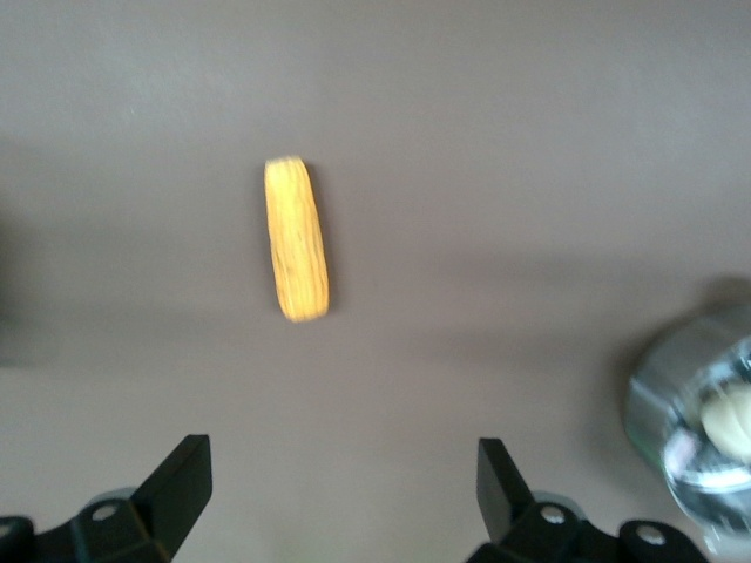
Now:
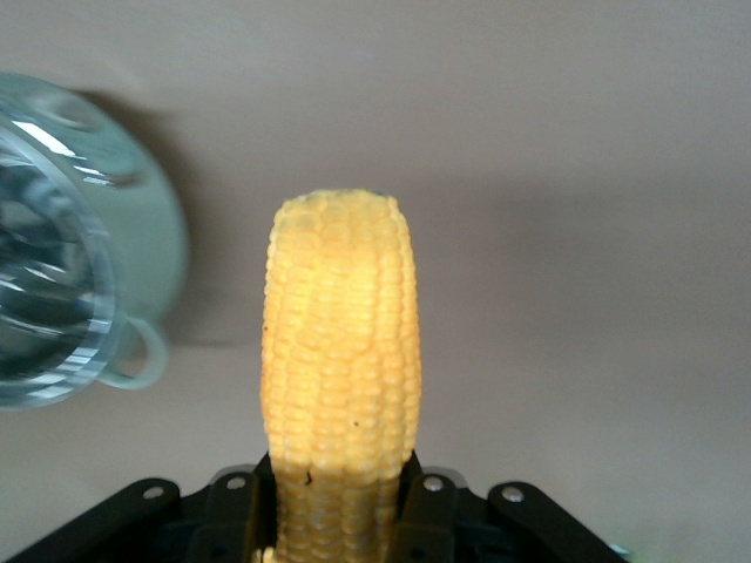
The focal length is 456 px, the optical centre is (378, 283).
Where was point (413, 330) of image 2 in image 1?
moved
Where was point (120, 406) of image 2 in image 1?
out of view
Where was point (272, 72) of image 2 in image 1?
[52, 124]
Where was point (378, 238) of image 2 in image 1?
moved
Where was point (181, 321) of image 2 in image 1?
out of view
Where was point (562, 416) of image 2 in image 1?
[341, 464]
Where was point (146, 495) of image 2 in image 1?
on the gripper
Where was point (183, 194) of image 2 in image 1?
out of view
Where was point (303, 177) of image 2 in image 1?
[82, 217]
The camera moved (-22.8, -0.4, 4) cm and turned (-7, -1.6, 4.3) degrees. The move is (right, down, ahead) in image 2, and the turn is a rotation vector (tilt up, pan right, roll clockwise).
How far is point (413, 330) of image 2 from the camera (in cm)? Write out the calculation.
In image 1: it moved, so can't triangulate
Depth by eye ≈ 12.2 cm
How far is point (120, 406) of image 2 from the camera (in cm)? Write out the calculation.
In image 1: out of view, so can't triangulate
Depth by eye ≈ 51.9 cm
